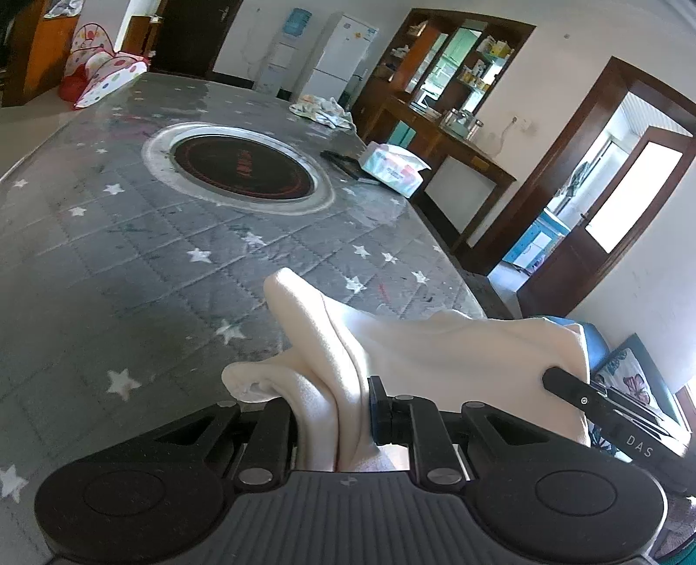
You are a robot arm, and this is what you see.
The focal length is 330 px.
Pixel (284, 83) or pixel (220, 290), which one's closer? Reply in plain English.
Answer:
Out of pixel (220, 290) and pixel (284, 83), closest to the camera is pixel (220, 290).
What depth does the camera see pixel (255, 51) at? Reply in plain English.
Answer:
From the viewpoint of this photo, pixel (255, 51) is 2962 mm away.
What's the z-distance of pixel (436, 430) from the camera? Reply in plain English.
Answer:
Relative to the camera, pixel (436, 430) sits at a depth of 79 mm.
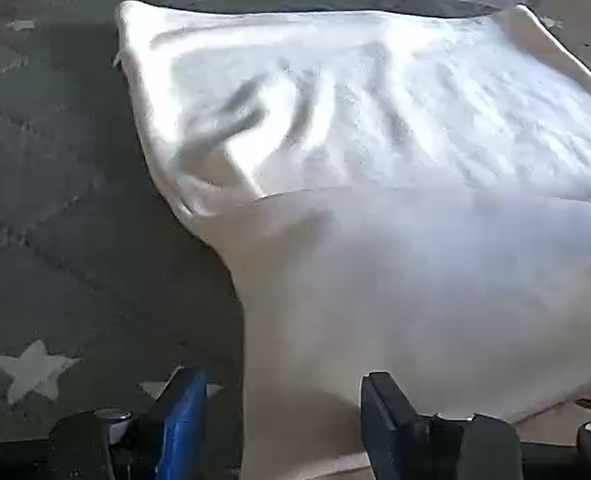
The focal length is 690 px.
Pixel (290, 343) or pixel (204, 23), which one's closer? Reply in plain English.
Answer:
Out of pixel (204, 23) and pixel (290, 343), closest to the camera is pixel (290, 343).
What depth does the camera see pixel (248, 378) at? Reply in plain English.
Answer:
From the viewpoint of this photo, pixel (248, 378) is 179 mm away.
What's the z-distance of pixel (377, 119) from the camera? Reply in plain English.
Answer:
Relative to the camera, pixel (377, 119) sits at a depth of 313 mm.
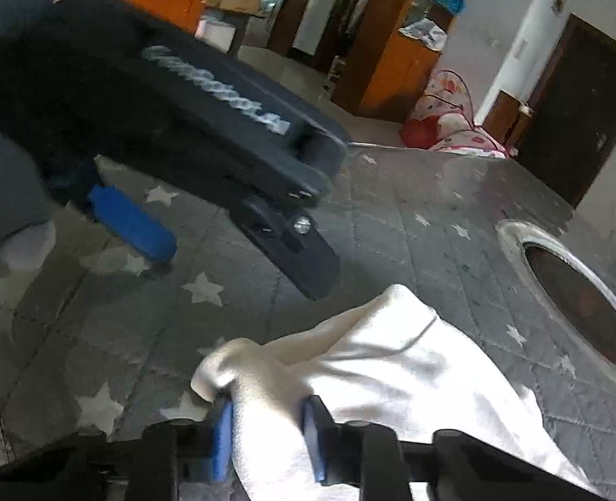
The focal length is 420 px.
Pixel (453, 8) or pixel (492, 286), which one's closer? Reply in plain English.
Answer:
Out of pixel (492, 286) and pixel (453, 8), closest to the camera is pixel (492, 286).
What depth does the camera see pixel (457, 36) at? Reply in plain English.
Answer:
From the viewpoint of this photo, pixel (457, 36) is 3336 mm away.
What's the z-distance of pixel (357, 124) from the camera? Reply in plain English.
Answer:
Relative to the camera, pixel (357, 124) sits at a depth of 3166 mm.
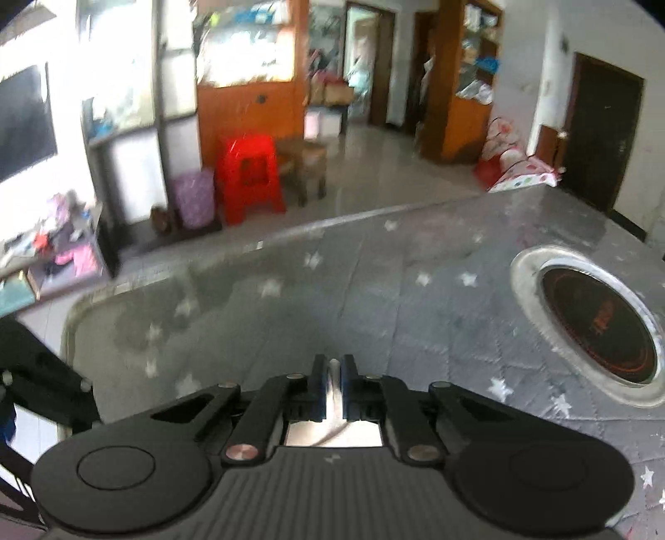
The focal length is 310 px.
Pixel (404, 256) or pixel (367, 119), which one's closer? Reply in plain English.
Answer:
Out of pixel (367, 119) and pixel (404, 256), closest to the camera is pixel (404, 256).
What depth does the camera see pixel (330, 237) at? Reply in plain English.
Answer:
From the viewpoint of this photo, pixel (330, 237) is 389 mm away.
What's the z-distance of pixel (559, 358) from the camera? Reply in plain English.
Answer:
Relative to the camera, pixel (559, 358) sits at a depth of 244 mm.
